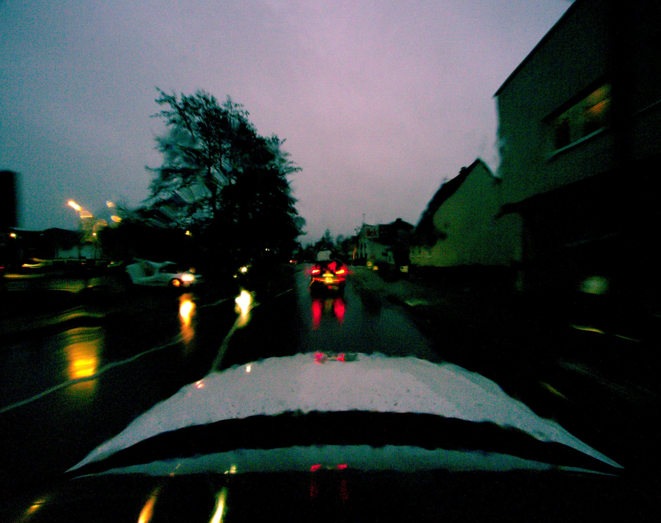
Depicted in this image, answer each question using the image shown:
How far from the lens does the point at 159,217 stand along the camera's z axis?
19.7 meters

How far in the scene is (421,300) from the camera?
8.43 meters

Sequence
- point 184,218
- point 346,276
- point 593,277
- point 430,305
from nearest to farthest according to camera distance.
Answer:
point 593,277 → point 430,305 → point 346,276 → point 184,218

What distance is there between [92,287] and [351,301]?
39.8 ft

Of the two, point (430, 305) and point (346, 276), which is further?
point (346, 276)

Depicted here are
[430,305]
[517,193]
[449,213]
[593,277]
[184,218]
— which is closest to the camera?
[593,277]

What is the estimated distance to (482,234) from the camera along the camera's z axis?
63.6 feet

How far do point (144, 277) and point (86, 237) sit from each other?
11741mm

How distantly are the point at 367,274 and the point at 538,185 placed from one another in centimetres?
1622

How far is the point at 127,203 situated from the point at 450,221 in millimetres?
28080

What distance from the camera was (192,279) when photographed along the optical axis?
44.3 ft

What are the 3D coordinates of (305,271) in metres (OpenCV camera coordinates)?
(-1.53, 0.55, 12.56)

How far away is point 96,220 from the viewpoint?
2084cm

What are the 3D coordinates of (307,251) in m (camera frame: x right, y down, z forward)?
(-1.38, -0.44, 12.60)

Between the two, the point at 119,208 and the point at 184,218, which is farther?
the point at 119,208

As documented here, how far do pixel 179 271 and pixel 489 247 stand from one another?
21.5 metres

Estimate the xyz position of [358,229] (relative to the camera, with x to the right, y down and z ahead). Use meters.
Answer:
(3.47, -4.56, 37.40)

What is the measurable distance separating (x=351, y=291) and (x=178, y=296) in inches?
327

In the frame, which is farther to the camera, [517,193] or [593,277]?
[517,193]

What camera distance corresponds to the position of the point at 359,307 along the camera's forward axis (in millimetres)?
8137

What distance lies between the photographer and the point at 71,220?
1979cm

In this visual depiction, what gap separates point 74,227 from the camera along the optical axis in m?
19.8

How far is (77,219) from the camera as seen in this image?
20112mm
